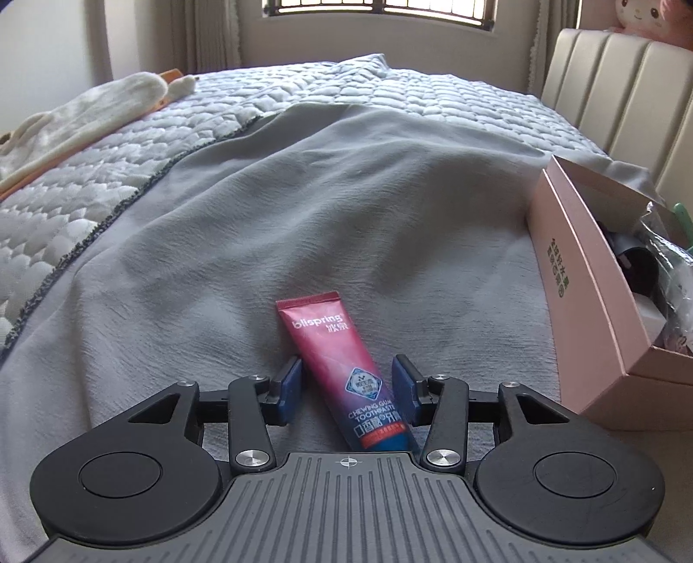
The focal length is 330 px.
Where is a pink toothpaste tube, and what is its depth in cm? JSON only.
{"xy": [318, 323], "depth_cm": 16.3}
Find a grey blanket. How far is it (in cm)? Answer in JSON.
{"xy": [393, 210], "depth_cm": 22.2}
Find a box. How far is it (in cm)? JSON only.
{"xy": [602, 364], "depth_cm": 11.1}
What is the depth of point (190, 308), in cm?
17.9
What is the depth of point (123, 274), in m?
0.17
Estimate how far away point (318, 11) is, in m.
1.47
